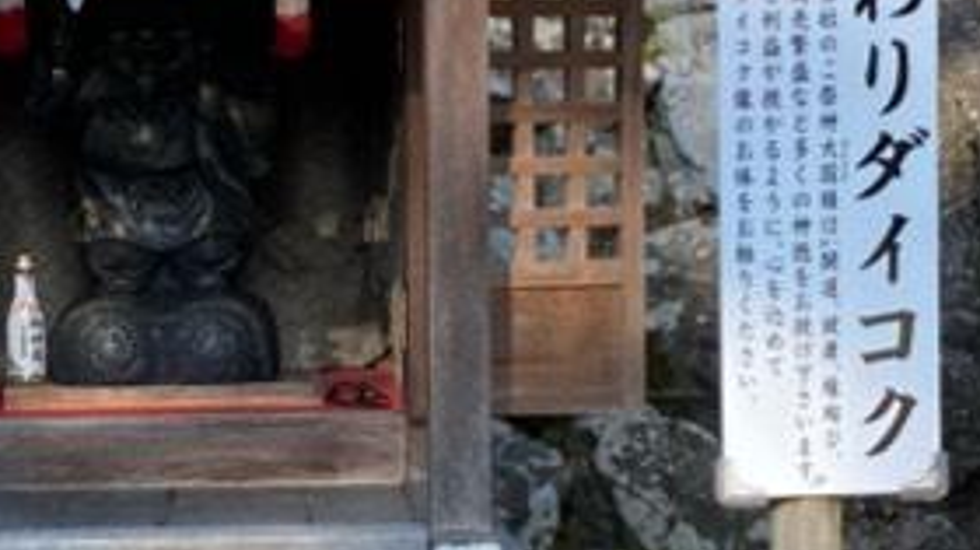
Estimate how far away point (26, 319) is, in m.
4.840
